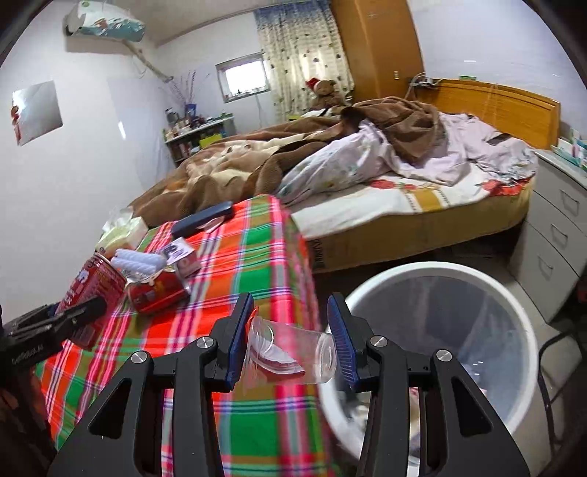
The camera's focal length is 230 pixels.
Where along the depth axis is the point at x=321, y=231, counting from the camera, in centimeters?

Approximately 58.6 cm

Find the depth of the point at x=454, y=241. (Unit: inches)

Approximately 23.2 in

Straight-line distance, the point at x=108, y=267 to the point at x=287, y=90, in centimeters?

Approximately 257.6 cm

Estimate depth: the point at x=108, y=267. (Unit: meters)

Approximately 0.155 m

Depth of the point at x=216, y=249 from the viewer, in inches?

Approximately 14.7 in

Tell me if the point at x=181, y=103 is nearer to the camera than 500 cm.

Yep

